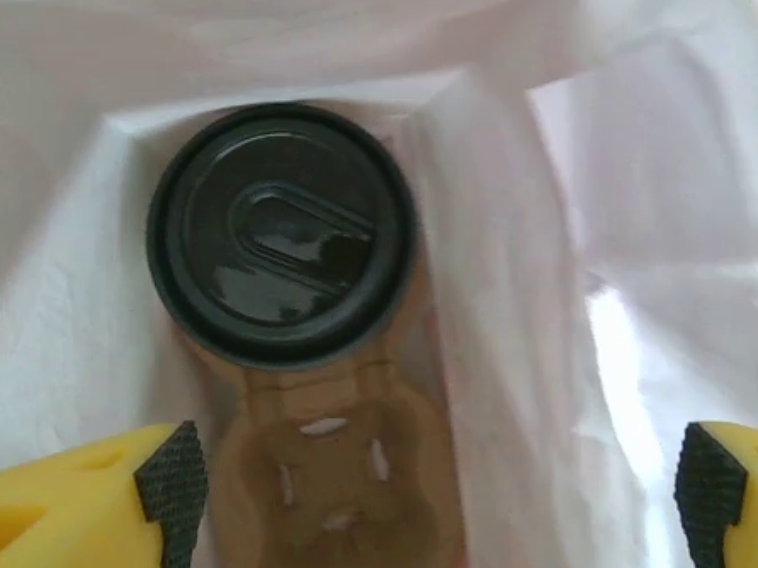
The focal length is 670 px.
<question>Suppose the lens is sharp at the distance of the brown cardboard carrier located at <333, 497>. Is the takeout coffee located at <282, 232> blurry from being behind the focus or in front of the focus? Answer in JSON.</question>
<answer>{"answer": "in front of the focus"}</answer>
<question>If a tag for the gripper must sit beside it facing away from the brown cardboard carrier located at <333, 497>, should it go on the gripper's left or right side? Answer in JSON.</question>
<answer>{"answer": "right"}</answer>
